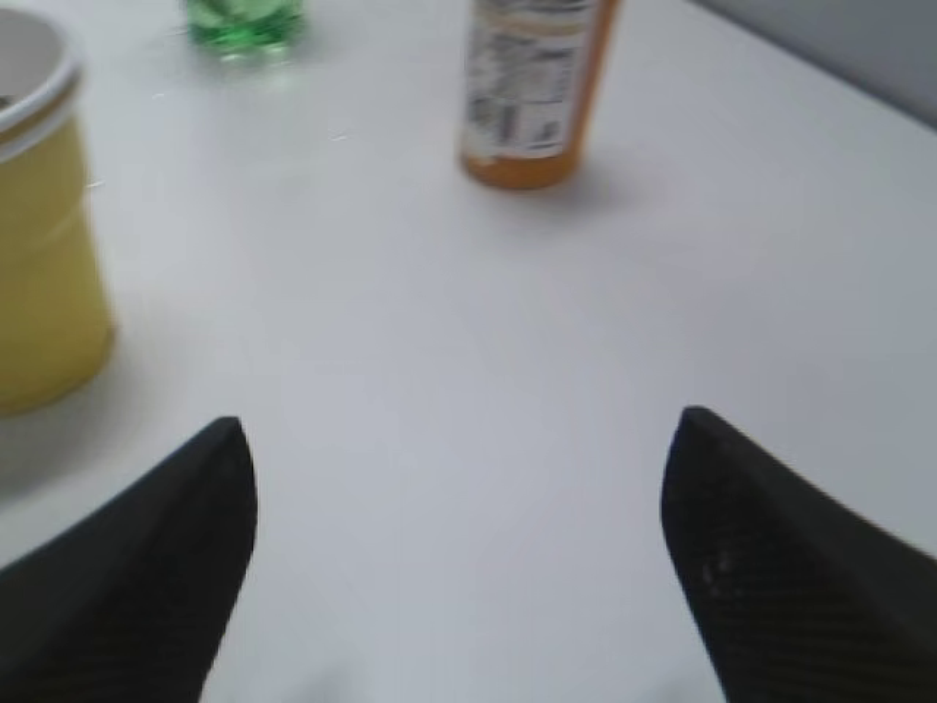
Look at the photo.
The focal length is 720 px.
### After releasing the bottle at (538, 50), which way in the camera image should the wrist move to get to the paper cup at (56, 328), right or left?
Left.

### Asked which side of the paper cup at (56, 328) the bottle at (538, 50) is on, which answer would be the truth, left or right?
Right.

